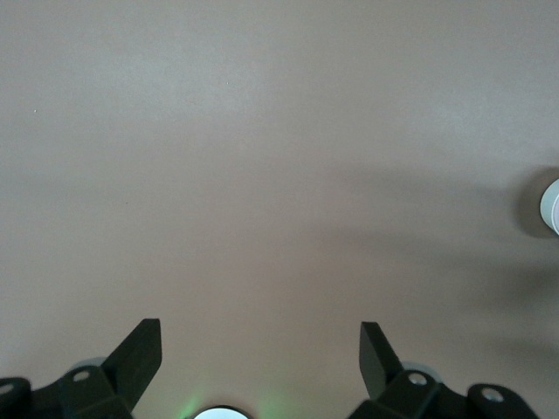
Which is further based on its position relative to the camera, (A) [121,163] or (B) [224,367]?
(B) [224,367]

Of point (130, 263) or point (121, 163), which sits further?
point (130, 263)

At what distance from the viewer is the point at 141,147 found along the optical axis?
566 millimetres

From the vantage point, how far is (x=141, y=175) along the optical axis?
0.577 metres

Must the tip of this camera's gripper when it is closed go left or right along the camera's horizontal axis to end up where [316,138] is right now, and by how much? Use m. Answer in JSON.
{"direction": "right", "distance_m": 0.066}

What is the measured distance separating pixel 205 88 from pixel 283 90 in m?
0.124

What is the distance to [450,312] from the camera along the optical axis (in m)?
0.608

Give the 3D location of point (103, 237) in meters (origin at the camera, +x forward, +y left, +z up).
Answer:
(0.608, 0.323, -0.044)

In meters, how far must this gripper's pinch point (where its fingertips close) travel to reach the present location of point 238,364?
0.552

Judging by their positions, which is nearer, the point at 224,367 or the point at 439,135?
the point at 439,135

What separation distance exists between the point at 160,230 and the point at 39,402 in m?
0.519

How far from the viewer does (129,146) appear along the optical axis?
22.28 inches

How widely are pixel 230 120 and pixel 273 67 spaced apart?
10.6 centimetres

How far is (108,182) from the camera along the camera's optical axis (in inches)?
22.92

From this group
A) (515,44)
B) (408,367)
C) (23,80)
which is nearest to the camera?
(515,44)

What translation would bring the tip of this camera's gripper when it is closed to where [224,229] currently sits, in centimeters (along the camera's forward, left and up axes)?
(42.9, 9.0, 3.5)

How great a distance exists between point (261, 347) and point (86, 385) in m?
0.583

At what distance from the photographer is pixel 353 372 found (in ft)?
2.127

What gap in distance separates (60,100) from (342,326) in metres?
0.624

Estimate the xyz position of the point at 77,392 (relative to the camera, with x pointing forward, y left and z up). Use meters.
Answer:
(0.099, 0.061, -0.053)

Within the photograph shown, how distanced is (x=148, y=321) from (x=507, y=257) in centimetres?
62.2

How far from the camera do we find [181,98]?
1.783ft

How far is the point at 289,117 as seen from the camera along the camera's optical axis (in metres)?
0.542

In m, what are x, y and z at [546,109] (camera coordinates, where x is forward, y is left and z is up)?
(0.521, -0.410, 0.161)

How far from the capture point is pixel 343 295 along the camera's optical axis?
61.2 cm

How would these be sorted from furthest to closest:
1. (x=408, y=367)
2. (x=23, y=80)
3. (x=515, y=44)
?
(x=408, y=367)
(x=23, y=80)
(x=515, y=44)

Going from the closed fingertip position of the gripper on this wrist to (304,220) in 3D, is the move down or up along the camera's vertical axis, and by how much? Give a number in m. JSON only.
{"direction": "up", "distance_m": 0.050}
